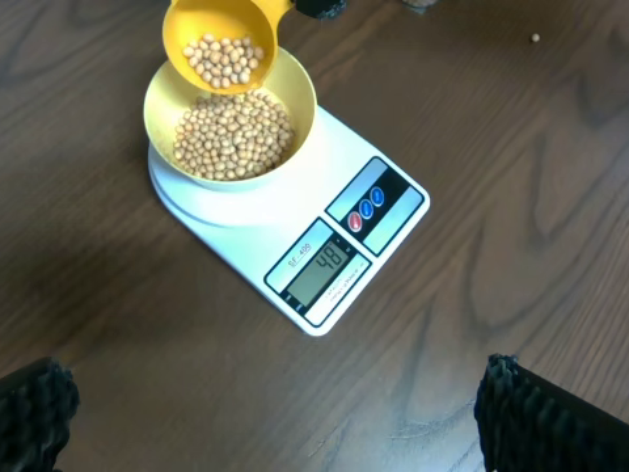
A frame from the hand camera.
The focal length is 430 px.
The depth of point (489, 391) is 0.096 m.
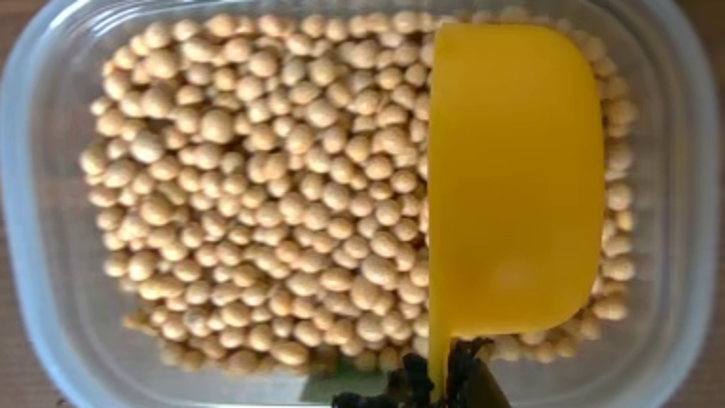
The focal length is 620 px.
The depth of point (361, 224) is 0.158 m.
